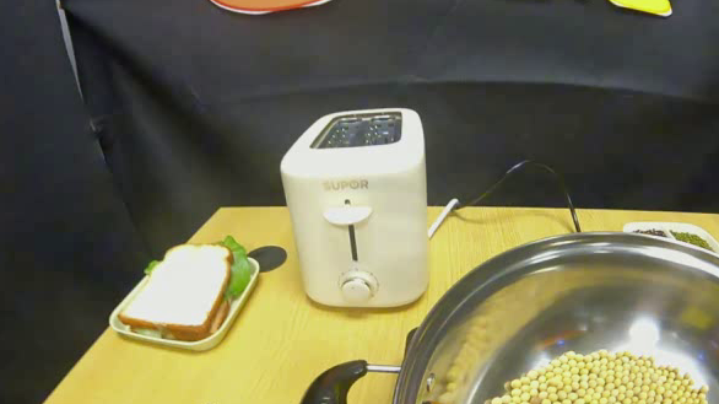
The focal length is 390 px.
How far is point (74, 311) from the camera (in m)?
0.565
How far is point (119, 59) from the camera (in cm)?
51.1
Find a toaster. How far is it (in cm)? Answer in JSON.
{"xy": [353, 166], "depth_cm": 28.1}
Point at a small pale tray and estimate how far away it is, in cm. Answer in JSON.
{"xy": [118, 326], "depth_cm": 34.3}
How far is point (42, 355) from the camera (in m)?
0.512
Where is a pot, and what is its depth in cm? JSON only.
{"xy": [588, 292], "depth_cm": 20.9}
